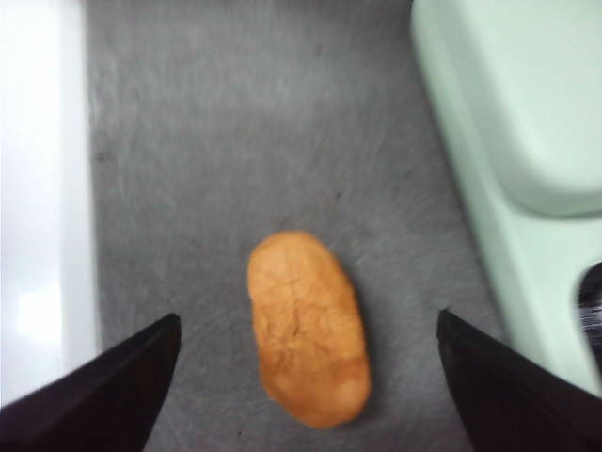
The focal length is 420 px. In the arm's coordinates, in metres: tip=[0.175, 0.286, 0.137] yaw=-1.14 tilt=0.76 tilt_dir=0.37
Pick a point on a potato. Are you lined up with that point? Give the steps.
Potato: at (307, 349)
Spot straight below the gripper: (298, 350)
Offset right in the image ≈ 0.004 m
Offset up in the image ≈ 0.001 m
Image right, in the arm's axes = (cos(yaw), sin(yaw)) = (cos(-1.14), sin(-1.14)) = (0.418, -0.909)
Image up, in the arm's axes = (-sin(yaw), cos(yaw)) = (0.909, 0.418)
Move = offset right × image right + offset up × image up = 0.004 × (0.418, -0.909) + 0.001 × (0.909, 0.418) = (0.003, -0.003) m
Target = tip + move = (0.175, 0.286) + (0.003, -0.003) = (0.178, 0.283) m
Length of the move = √(0.003² + (-0.003)²) = 0.004 m
Lined up (within 0.02 m)? 0.004 < 0.02, so yes
